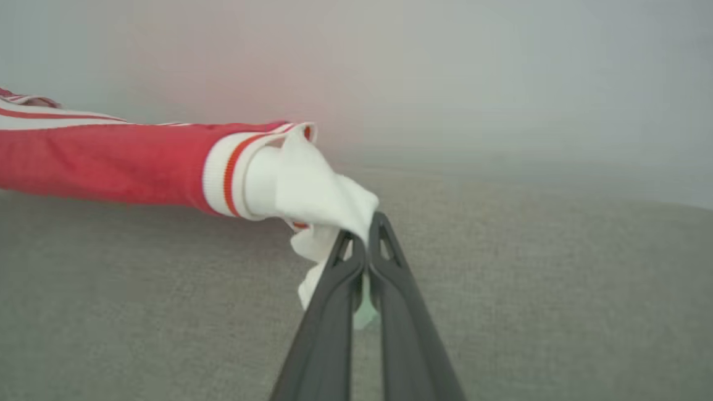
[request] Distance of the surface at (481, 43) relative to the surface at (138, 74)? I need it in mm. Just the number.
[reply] 418
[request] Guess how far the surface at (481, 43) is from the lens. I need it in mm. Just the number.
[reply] 276
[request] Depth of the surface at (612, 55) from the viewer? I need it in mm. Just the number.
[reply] 257
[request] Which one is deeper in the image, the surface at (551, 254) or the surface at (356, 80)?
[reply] surface at (356, 80)
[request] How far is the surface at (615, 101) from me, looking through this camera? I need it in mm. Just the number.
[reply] 284
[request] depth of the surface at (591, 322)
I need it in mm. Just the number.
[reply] 181
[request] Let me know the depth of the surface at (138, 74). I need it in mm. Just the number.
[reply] 394
